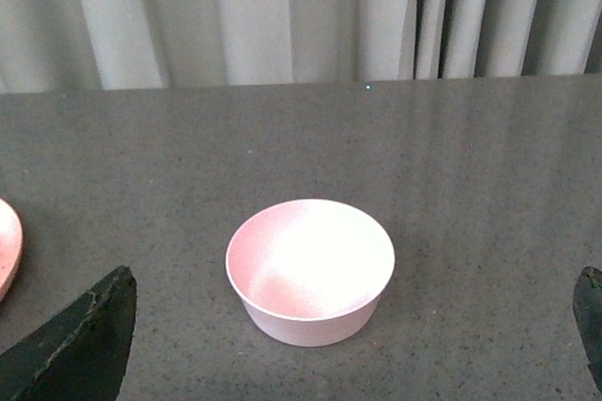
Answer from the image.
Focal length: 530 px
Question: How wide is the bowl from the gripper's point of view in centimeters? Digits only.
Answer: 12.1

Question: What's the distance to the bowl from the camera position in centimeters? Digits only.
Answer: 43.8

